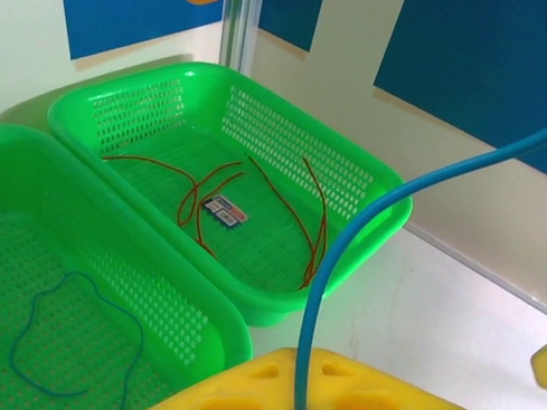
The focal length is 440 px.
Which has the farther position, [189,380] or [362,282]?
[362,282]

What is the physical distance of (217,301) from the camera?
344 millimetres

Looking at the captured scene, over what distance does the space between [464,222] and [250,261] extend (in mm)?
332

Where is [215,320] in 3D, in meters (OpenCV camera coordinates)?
(-0.045, 0.089, 0.342)

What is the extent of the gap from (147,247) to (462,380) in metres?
0.34

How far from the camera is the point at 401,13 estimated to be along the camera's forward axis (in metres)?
0.55

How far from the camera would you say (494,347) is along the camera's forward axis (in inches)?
18.74

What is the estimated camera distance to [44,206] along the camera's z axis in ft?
1.52

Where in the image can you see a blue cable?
(357, 220)

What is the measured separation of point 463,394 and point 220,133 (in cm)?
45.7

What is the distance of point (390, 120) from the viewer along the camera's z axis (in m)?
0.62

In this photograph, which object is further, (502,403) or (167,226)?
(502,403)

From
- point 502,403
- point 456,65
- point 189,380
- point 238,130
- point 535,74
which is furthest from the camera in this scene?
point 238,130

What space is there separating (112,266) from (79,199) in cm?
7.1

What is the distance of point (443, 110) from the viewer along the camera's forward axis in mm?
568

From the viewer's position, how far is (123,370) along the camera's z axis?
1.261ft

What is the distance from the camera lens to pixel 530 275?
0.60m

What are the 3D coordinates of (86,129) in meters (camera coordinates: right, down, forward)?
(-0.219, -0.089, 0.527)
